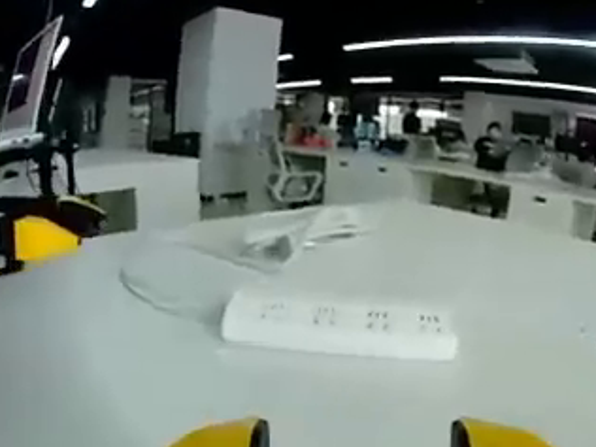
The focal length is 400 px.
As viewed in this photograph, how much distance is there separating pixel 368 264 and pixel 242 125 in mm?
4201

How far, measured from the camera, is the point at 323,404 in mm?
227

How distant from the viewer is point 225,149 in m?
4.366

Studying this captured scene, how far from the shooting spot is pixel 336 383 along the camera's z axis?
24.7 centimetres

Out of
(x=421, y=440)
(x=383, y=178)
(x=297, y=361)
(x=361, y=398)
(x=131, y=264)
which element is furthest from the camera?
(x=383, y=178)

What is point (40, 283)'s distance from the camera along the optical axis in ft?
1.470

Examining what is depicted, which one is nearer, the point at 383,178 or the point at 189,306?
the point at 189,306

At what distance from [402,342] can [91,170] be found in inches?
77.21

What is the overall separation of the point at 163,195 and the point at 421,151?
5.650ft

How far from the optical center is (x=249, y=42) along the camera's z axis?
4372 mm

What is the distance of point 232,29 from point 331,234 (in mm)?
4375

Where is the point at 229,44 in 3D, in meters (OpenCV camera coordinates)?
(-0.849, -2.059, 4.225)

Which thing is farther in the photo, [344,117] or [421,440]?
[344,117]

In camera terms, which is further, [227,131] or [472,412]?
[227,131]

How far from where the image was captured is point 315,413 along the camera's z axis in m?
0.219

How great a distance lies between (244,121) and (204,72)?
753mm

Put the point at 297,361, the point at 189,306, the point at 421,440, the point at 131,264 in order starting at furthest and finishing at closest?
the point at 131,264 > the point at 189,306 > the point at 297,361 > the point at 421,440

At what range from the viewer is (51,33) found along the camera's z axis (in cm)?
65.0

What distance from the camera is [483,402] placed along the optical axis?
21.1cm

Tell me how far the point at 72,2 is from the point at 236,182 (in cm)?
298.6

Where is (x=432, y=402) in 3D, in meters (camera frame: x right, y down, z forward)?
(0.081, 0.112, 0.218)

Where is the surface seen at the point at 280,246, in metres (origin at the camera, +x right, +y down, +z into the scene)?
(-0.024, 0.030, 0.536)

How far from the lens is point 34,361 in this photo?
27.6 cm
